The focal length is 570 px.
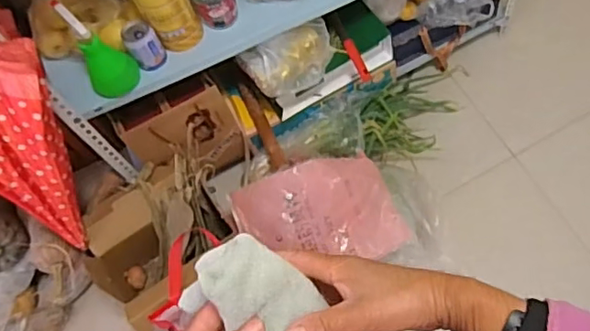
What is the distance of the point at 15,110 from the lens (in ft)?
3.272

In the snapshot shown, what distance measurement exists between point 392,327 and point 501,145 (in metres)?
1.258

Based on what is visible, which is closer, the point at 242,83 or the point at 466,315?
the point at 466,315

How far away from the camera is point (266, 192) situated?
4.519 feet

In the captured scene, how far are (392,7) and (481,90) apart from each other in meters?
0.392

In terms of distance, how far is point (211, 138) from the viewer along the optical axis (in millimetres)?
1436

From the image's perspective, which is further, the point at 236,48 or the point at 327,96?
the point at 327,96

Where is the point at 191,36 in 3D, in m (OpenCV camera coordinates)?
(-0.216, -0.277, 1.250)

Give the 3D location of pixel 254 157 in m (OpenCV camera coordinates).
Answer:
(-0.098, -0.020, 1.479)

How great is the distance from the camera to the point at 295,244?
1347 mm

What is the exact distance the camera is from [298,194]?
53.63 inches

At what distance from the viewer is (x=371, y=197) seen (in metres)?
1.378

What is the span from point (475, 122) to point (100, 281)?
1044mm

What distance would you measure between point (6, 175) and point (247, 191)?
500mm

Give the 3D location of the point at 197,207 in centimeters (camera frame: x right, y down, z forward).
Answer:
(-20.8, 9.1, 129.5)

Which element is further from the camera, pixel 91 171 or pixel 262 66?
pixel 91 171

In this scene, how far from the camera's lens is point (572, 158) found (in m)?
1.497

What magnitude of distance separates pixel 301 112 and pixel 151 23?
0.447 meters

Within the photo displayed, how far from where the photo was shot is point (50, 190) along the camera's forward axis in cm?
113.7

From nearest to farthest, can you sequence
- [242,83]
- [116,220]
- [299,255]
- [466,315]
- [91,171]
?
[466,315]
[299,255]
[116,220]
[242,83]
[91,171]

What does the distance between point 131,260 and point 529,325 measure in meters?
1.147

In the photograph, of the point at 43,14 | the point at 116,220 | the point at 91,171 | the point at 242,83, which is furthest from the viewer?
the point at 91,171

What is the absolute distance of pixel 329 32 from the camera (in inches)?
54.79
